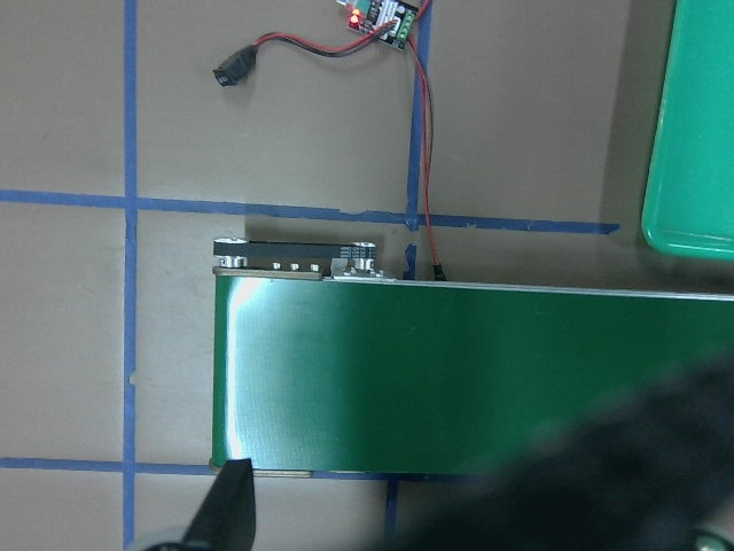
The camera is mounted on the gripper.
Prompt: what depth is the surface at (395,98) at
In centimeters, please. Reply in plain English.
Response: The camera sees the surface at (395,98) at a depth of 44.9 centimeters.

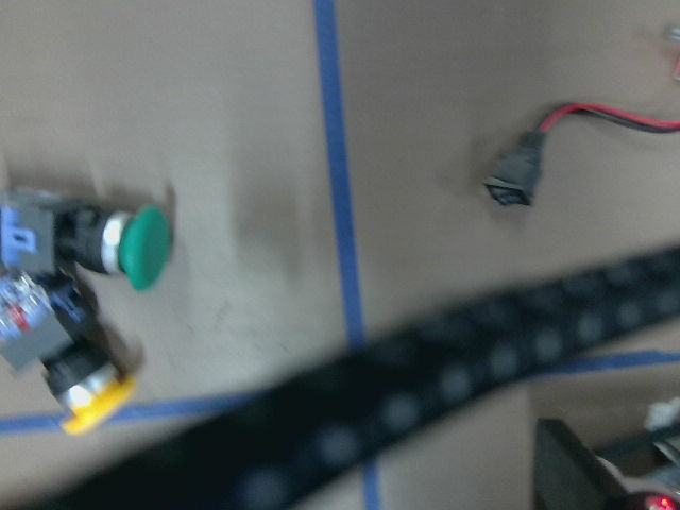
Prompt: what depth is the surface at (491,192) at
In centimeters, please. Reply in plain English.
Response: The camera sees the surface at (491,192) at a depth of 24.5 centimeters.

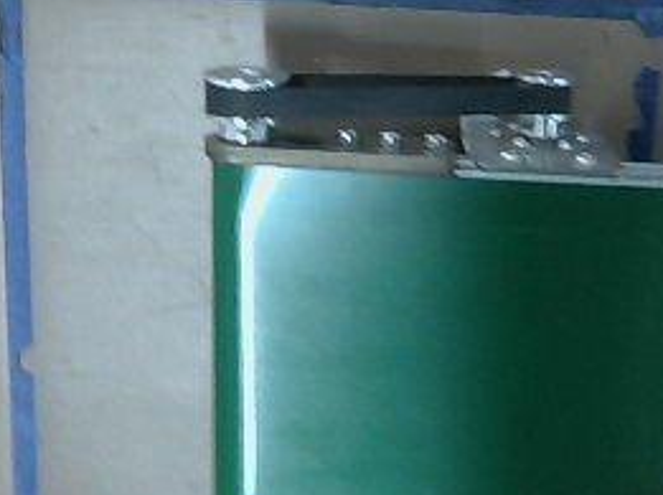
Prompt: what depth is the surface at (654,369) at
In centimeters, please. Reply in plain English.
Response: The camera sees the surface at (654,369) at a depth of 39.4 centimeters.

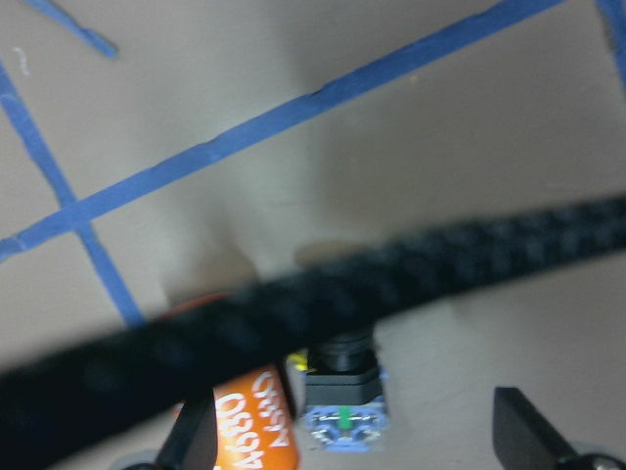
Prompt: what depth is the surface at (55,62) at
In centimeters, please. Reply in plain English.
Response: The camera sees the surface at (55,62) at a depth of 19.3 centimeters.

